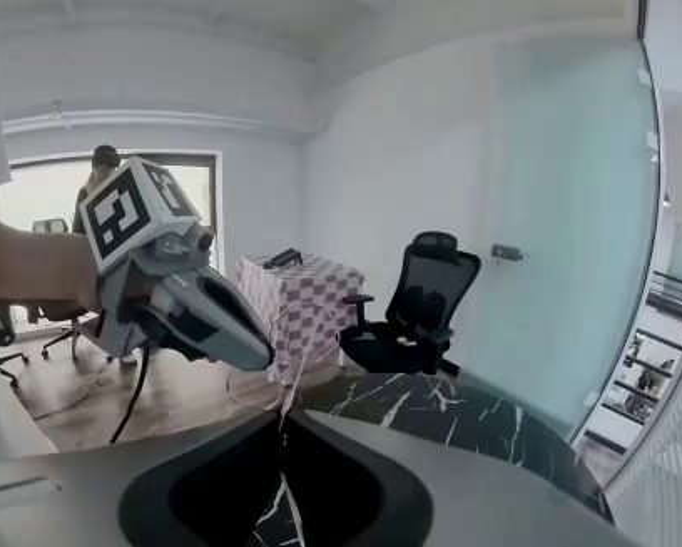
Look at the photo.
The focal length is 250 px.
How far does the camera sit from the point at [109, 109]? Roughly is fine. About 1.3 metres
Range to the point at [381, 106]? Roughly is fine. About 2.1 metres
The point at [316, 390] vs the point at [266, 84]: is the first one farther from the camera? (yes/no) No
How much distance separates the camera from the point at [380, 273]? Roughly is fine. About 2.3 metres
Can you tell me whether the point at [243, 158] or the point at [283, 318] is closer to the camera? The point at [283, 318]
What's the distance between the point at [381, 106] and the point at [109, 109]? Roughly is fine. About 2.3 metres
